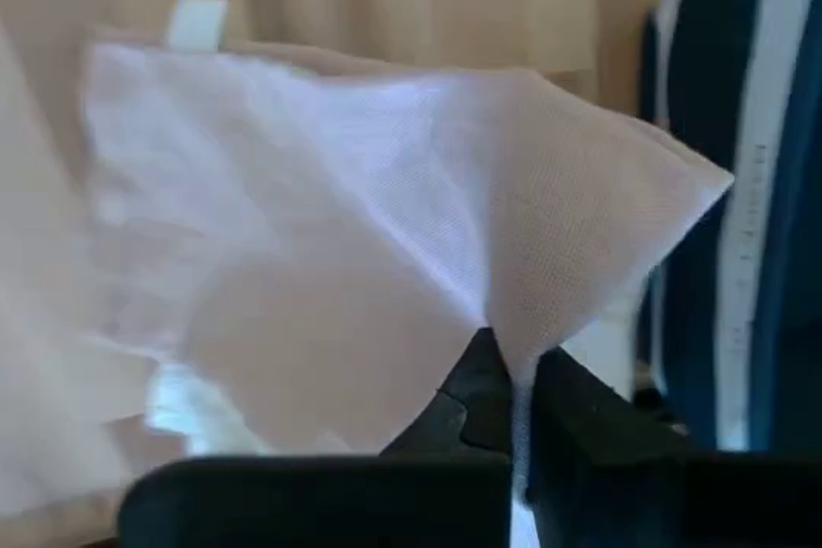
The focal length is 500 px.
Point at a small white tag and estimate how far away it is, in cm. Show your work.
Location: (206, 28)
Edges: (169, 24), (223, 24)
Size in the image = 223 − 169 = 54 px
Real size ≈ 2.2 cm
Distance = focal length × real size ÷ size in the image = 500 × 2.2 ÷ 54 = 20.4 cm
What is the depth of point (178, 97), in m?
0.214
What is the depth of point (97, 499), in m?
0.289
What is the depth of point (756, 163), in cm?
17.9
